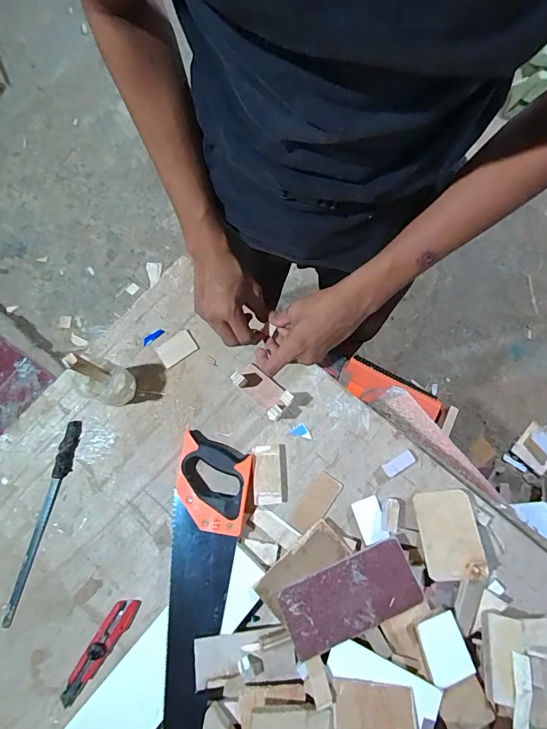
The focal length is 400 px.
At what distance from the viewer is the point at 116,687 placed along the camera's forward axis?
580mm

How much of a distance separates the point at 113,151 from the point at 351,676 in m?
1.78

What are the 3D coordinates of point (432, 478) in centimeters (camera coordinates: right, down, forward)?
(26.1, 18.8, 65.8)

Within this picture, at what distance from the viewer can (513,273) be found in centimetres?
147.2

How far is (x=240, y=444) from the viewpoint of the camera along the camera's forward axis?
0.66m

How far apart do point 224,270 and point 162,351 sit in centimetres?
25.3

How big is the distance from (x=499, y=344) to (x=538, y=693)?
1.13 metres

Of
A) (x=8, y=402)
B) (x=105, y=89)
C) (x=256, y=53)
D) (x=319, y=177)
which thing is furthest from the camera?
(x=105, y=89)

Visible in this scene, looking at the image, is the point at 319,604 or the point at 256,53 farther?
the point at 319,604

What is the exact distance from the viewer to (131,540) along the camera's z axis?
634 millimetres

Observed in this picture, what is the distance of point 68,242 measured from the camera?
4.867ft

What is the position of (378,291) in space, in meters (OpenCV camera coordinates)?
(0.118, -0.083, 0.450)

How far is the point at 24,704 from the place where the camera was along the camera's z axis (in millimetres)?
582

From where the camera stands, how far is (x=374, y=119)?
0.991 ft

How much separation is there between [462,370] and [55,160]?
1.73m

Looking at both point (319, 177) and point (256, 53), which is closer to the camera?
point (256, 53)

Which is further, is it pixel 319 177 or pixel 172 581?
pixel 172 581

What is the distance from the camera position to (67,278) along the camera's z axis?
1461mm

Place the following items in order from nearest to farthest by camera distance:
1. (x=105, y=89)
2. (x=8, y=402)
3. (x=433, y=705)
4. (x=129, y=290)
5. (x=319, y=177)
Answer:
1. (x=319, y=177)
2. (x=433, y=705)
3. (x=8, y=402)
4. (x=129, y=290)
5. (x=105, y=89)

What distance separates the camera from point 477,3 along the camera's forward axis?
205mm

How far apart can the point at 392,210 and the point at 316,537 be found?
18.58 inches

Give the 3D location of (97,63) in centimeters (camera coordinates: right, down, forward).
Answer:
(-72.9, -125.2, 166.0)

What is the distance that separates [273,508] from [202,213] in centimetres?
45.1
